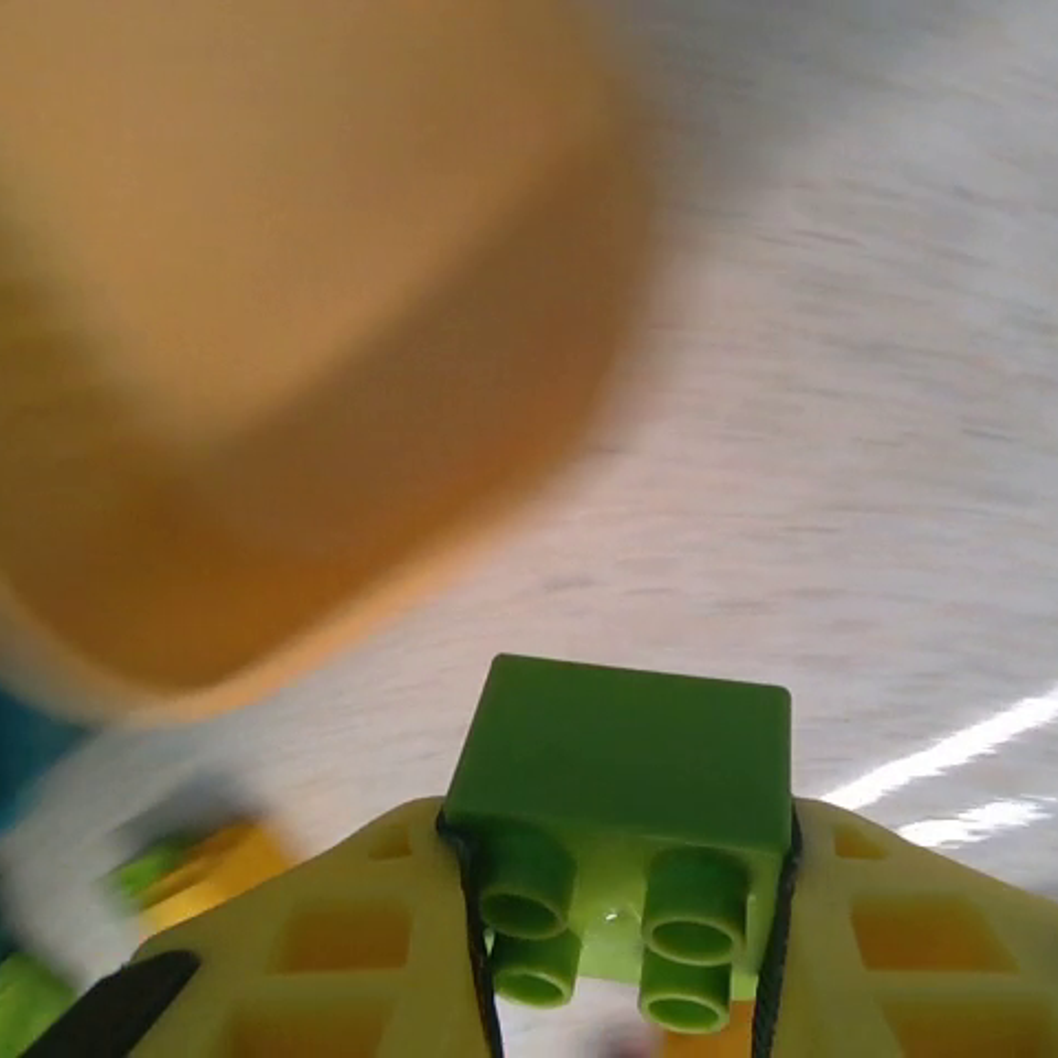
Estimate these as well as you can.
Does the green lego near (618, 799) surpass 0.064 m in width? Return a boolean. False
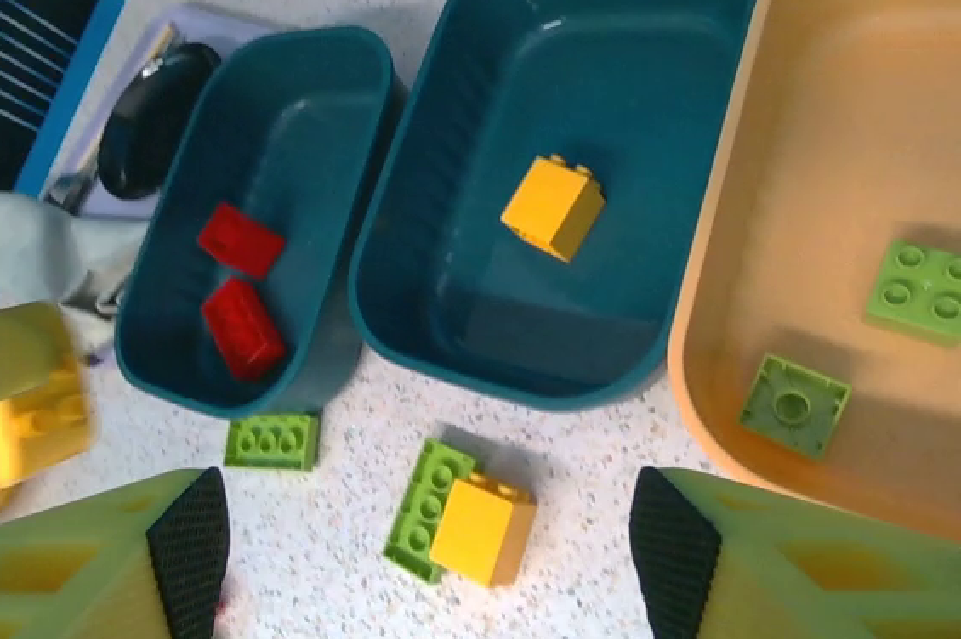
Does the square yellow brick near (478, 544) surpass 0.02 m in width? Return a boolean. True
